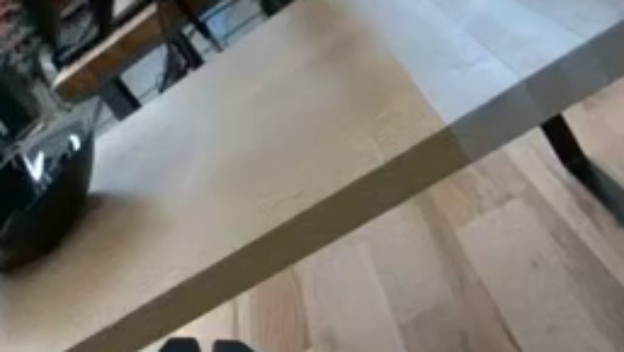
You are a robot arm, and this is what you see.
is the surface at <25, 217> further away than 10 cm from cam yes
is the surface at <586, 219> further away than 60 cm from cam no
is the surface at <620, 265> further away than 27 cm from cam yes
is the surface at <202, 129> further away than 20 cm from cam yes
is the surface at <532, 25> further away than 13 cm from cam yes
